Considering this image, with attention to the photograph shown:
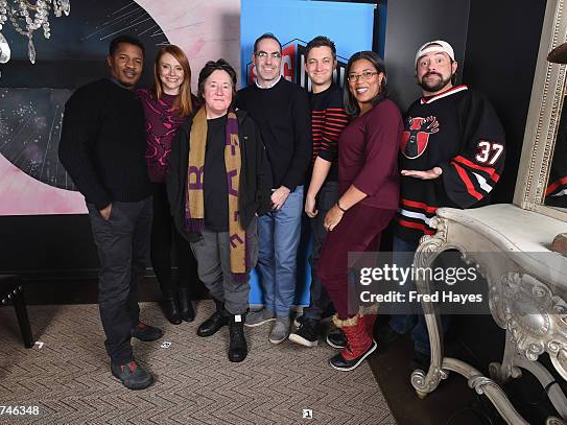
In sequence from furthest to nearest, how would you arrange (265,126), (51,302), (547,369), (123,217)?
(51,302) → (265,126) → (123,217) → (547,369)

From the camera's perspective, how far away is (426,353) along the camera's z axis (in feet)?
7.11

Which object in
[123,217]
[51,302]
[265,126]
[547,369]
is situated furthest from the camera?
[51,302]

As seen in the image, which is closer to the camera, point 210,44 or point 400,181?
point 400,181

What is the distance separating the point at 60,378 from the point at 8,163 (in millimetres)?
1776

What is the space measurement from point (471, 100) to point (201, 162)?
1.30m

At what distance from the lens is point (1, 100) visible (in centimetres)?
295

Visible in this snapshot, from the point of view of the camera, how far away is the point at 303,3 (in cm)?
252

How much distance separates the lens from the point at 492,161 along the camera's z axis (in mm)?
1734

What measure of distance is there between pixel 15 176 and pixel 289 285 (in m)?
2.22

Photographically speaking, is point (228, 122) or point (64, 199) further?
point (64, 199)

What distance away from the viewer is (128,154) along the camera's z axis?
1942 millimetres

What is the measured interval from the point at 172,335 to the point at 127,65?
157cm

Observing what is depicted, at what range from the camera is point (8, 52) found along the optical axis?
4.93 feet

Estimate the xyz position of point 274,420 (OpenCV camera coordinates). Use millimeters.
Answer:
(-41, 918, 1820)

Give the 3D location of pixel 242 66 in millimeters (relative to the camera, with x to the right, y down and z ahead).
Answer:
(-256, -921, 2596)

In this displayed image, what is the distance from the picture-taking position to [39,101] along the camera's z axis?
2.97 metres

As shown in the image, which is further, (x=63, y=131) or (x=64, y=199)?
(x=64, y=199)

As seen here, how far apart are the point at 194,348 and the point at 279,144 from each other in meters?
1.26

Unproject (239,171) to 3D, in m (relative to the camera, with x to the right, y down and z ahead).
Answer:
(-0.22, -0.21, 2.10)

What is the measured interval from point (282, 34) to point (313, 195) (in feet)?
3.45

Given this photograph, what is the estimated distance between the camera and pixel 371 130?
1883mm

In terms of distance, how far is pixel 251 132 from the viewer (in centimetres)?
213
